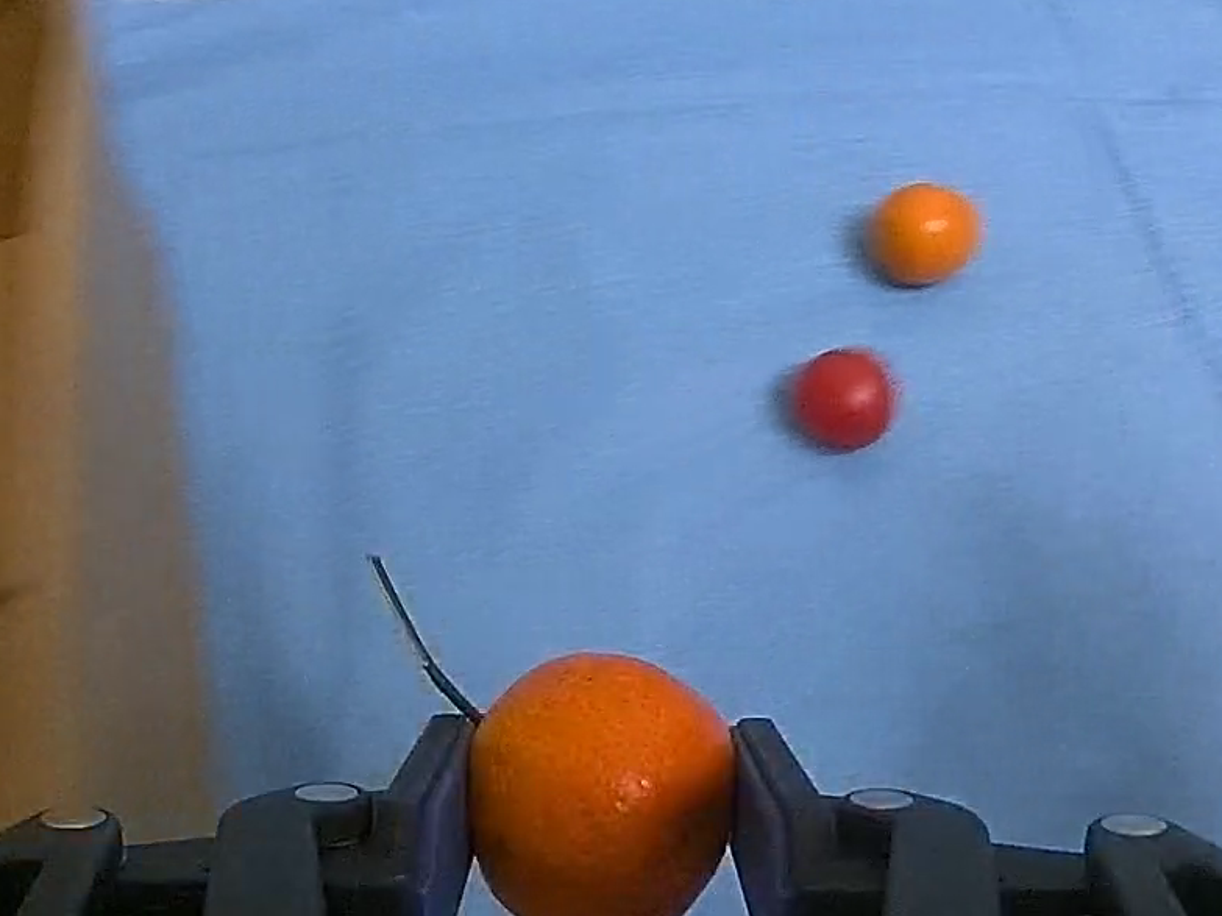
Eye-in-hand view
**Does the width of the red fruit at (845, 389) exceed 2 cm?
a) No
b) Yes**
b) Yes

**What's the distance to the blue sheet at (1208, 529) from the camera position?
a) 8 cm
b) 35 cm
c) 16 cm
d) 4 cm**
b) 35 cm

